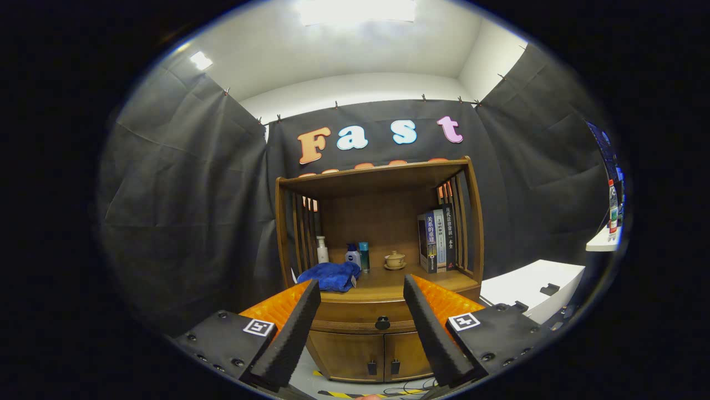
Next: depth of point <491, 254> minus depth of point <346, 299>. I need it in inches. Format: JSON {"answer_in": 22.9}
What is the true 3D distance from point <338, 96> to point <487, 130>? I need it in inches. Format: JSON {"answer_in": 62.3}
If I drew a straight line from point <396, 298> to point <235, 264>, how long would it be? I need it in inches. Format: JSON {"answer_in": 35.8}
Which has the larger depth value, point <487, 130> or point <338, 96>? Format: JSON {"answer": "point <338, 96>"}
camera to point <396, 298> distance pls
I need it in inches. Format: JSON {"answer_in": 17.0}
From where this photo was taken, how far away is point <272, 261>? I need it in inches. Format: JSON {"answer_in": 44.9}
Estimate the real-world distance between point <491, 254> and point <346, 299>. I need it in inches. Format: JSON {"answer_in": 46.0}
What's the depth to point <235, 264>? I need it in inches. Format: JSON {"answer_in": 32.5}
